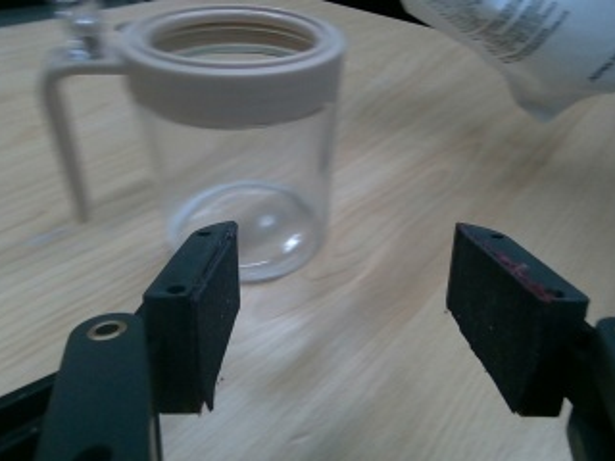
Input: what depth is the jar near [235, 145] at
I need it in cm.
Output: 13.9 centimetres
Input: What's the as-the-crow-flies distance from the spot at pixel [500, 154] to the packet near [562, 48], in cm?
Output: 8.0 centimetres
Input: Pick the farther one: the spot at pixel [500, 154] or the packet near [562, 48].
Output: the spot at pixel [500, 154]
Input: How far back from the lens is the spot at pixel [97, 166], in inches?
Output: 9.7 inches
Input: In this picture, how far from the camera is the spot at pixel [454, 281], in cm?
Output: 9.7 centimetres
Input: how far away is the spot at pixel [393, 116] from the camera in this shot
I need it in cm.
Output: 31.4 centimetres
